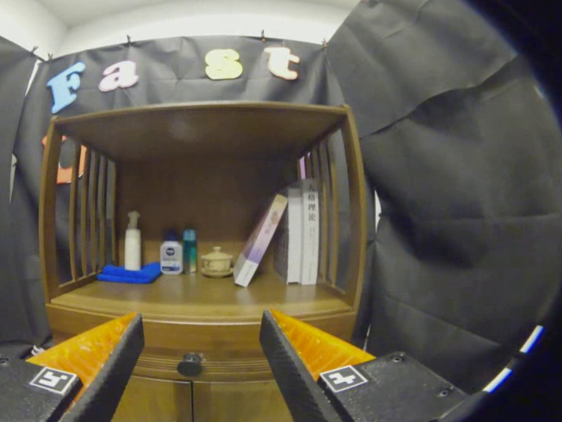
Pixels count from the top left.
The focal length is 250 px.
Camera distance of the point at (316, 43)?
1.25 metres.
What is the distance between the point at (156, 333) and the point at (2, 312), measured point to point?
1.04 metres.
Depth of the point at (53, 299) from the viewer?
0.28 metres.
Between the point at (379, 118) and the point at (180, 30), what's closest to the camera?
The point at (379, 118).
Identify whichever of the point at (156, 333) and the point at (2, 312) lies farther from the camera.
The point at (2, 312).
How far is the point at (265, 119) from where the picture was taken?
0.44 metres.
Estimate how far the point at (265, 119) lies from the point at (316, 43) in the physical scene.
1.33 metres.
